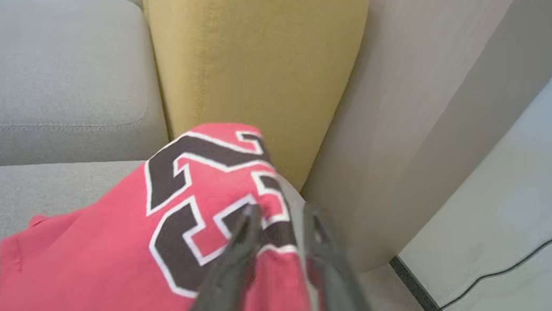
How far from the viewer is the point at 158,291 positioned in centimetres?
10.3

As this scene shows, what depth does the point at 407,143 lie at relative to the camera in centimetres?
43.5

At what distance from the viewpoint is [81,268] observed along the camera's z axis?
12.0 cm

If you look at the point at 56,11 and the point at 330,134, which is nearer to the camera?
the point at 330,134

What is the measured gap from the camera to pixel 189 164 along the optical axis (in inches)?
5.01

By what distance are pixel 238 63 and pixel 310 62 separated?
0.12m

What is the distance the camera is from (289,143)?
532mm

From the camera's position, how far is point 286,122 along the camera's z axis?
499 millimetres

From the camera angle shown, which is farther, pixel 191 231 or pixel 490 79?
pixel 490 79

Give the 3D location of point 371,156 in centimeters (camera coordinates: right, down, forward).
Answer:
(18.3, 0.3, 50.5)

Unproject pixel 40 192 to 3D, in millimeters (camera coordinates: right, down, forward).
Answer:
(-247, 38, 265)

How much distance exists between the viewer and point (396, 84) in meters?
0.45

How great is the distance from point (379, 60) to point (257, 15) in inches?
8.96

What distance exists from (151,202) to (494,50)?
0.43 m

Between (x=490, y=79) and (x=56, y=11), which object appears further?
(x=56, y=11)

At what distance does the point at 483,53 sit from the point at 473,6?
5.8 cm

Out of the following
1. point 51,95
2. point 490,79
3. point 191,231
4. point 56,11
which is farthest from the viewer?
point 56,11

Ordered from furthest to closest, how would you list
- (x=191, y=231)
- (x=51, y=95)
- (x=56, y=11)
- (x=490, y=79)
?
(x=56, y=11) > (x=51, y=95) > (x=490, y=79) > (x=191, y=231)

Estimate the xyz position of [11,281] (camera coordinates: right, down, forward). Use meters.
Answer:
(-0.162, 0.076, 0.145)

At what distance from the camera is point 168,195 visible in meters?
0.12

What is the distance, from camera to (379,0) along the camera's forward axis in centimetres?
46.8
